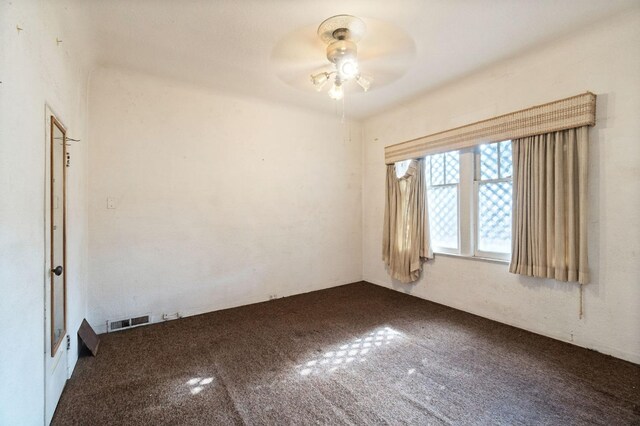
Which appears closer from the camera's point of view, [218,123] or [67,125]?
[67,125]

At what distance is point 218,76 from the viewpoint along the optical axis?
3.06m

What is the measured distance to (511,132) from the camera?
9.25 feet

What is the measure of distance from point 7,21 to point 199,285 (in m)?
2.74

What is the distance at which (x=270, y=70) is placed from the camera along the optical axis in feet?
9.71

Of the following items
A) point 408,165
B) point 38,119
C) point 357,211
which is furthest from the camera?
point 357,211

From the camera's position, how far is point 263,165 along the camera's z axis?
383cm

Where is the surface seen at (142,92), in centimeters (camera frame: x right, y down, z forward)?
(-185, -126, 303)

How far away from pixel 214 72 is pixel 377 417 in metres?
3.25

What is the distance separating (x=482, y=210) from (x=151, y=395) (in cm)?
343

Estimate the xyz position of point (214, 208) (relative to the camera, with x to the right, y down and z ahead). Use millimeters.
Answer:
(-1256, -54, 3463)

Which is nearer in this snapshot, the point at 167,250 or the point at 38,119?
the point at 38,119

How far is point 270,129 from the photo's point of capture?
3883mm

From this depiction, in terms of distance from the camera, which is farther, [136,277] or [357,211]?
[357,211]

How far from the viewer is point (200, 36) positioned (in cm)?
237

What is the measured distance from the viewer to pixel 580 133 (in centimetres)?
242

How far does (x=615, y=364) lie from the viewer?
2207mm

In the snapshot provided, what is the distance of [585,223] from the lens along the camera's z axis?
7.87ft

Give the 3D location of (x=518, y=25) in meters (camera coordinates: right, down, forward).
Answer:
(1.56, -1.47, 2.28)

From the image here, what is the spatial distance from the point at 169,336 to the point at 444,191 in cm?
344

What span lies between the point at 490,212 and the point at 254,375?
282cm

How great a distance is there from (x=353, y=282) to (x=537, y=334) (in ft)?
8.09

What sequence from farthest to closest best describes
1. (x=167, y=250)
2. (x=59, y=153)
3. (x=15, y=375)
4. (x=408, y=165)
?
(x=408, y=165), (x=167, y=250), (x=59, y=153), (x=15, y=375)
